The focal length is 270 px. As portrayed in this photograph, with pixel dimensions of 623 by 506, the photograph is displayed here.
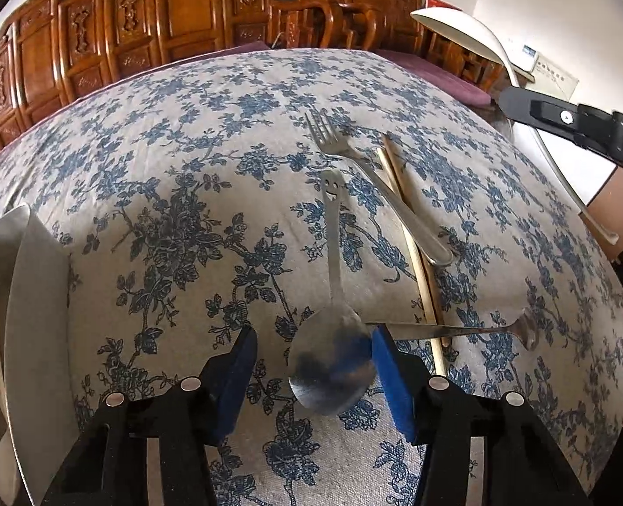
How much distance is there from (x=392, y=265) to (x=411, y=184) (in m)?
0.087

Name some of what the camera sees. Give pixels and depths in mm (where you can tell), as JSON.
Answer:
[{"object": "metal spoon", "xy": [331, 360], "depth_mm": 109}, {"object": "table", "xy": [193, 149], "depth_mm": 212}, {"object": "metal fork", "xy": [378, 184], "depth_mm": 191}, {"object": "small dark spoon", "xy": [483, 329], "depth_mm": 137}, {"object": "white utensil holder", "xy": [35, 317]}]

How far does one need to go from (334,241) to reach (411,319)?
65 millimetres

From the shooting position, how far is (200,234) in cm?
16.0

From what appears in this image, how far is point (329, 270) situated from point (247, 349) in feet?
0.231

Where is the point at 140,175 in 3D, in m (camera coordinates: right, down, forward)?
(-0.146, -0.068, 0.191)

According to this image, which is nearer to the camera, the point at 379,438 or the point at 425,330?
the point at 379,438

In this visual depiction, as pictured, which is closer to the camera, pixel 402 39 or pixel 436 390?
pixel 436 390

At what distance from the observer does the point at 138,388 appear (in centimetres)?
10.3

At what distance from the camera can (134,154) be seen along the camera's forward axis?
20.9 cm

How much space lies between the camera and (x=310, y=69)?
0.369 metres

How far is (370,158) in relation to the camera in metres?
0.223

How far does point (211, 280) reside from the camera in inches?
5.63

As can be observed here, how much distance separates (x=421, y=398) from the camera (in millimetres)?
66

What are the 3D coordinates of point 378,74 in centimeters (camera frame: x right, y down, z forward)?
(11.7, -31.9, 39.3)

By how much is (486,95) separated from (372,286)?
1.130 meters

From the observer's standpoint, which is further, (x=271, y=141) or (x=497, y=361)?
(x=271, y=141)

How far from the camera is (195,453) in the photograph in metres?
0.046
